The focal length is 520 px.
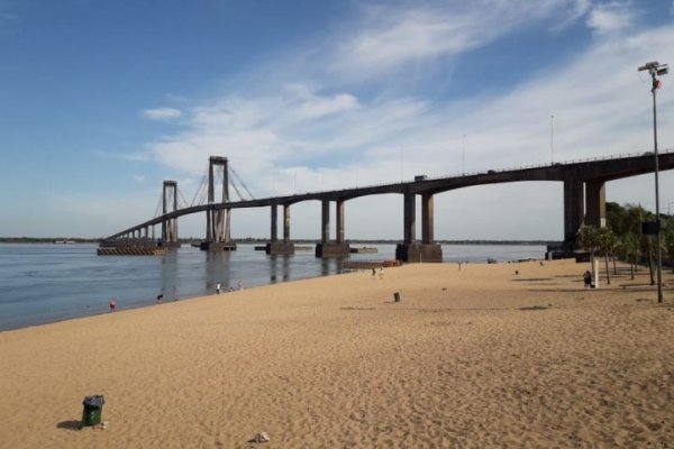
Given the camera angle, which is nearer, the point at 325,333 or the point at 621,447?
the point at 621,447

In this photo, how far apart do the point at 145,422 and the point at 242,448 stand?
7.83 ft

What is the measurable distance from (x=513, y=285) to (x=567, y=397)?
79.2ft

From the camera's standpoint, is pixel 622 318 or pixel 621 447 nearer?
pixel 621 447

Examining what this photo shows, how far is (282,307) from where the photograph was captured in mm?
24969

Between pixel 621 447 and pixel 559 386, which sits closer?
pixel 621 447

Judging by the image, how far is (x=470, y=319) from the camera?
16.7 metres

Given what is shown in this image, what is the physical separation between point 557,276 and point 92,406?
3462cm

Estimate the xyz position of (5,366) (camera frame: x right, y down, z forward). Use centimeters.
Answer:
(-876, 375, 1370)

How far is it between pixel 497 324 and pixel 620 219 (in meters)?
30.9

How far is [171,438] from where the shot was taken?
8000 millimetres

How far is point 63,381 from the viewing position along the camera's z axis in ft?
39.1

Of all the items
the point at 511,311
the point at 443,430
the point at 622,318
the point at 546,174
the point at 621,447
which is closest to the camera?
the point at 621,447

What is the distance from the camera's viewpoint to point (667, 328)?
12.1 m

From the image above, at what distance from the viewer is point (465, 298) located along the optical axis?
960 inches

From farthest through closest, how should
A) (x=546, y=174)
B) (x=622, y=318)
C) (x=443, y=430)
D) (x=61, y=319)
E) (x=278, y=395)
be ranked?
(x=546, y=174)
(x=61, y=319)
(x=622, y=318)
(x=278, y=395)
(x=443, y=430)

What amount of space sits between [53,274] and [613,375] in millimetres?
68031

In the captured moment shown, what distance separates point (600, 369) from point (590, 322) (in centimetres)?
553

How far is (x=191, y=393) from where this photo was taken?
10289mm

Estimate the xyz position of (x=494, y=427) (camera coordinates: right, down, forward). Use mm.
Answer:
(2167, 2783, 7125)

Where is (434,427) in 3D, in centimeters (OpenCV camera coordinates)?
(138, 288, 738)

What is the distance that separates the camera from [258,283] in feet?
158

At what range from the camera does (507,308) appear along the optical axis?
63.0ft
